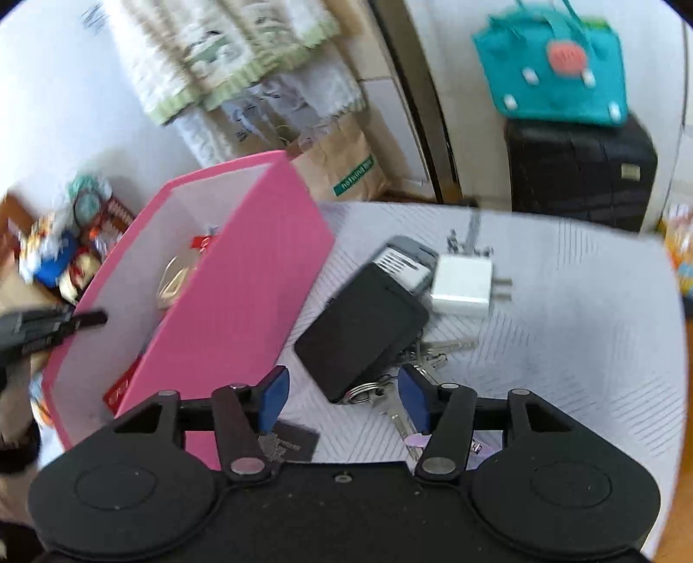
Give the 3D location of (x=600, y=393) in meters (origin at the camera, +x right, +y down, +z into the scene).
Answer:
(0.165, 0.060, 0.151)

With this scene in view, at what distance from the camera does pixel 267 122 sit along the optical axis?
48.95 inches

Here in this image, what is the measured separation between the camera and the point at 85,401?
0.884 feet

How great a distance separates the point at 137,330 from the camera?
0.334 m

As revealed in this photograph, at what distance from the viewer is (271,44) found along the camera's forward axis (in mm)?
642

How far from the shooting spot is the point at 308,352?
232 millimetres

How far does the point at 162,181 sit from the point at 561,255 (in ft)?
4.706

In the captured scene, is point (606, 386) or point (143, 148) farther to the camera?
point (143, 148)

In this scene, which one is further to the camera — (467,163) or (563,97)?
(467,163)

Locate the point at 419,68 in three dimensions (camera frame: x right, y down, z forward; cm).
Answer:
(26.9, -80.7, 89.1)

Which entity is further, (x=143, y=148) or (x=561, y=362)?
(x=143, y=148)

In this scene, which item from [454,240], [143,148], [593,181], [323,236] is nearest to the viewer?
[454,240]

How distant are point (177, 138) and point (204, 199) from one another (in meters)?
1.133

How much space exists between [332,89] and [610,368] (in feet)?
3.478

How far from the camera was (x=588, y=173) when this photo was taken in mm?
478

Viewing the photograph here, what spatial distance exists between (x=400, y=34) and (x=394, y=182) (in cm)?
60.0

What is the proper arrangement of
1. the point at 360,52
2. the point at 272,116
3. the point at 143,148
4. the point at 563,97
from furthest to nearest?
the point at 272,116 > the point at 143,148 > the point at 360,52 > the point at 563,97

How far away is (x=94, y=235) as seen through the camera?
0.793 metres

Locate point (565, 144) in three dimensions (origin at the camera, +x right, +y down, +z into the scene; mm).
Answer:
(438, -304, 468)

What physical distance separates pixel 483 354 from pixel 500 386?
2.6 cm

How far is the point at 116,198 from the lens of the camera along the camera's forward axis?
0.976 metres

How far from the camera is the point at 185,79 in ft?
1.811

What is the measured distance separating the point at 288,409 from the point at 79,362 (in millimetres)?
254
